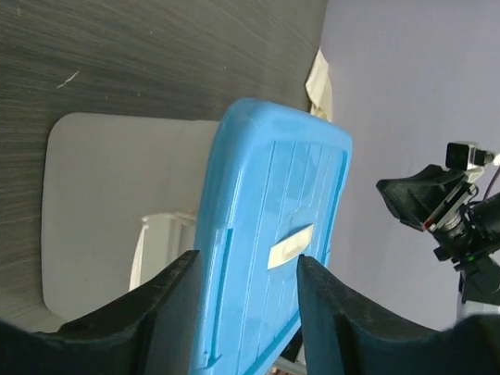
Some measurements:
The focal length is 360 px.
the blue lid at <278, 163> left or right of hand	Right
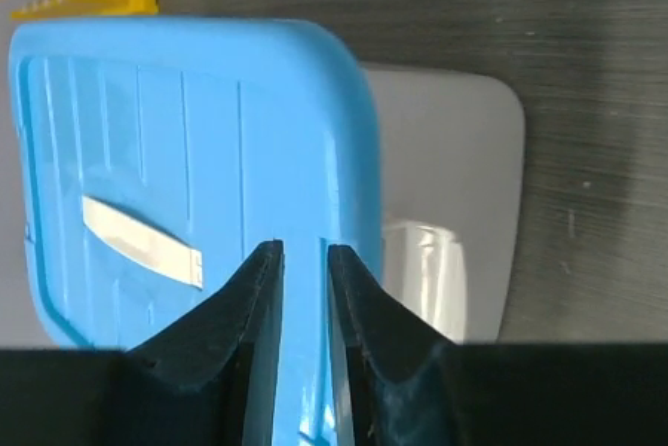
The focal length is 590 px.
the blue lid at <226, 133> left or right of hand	Left
